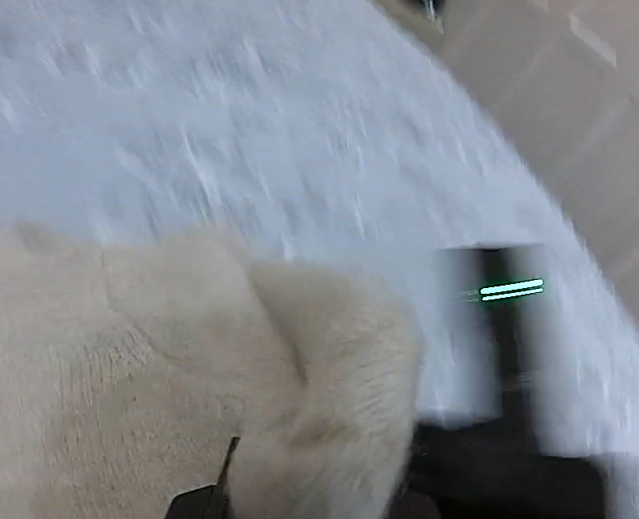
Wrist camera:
the cream sweater seen at (57, 379) depth value ... 8.0 inches
which nearer pixel (335, 129) vs pixel (170, 144) ... pixel (170, 144)
pixel (120, 212) vs the bed seen at (57, 100) nearer camera ... pixel (120, 212)
point-to-point distance pixel (370, 111)–the cream sweater seen at (57, 379) ... 24.7 inches
pixel (125, 202) depth ... 14.0 inches
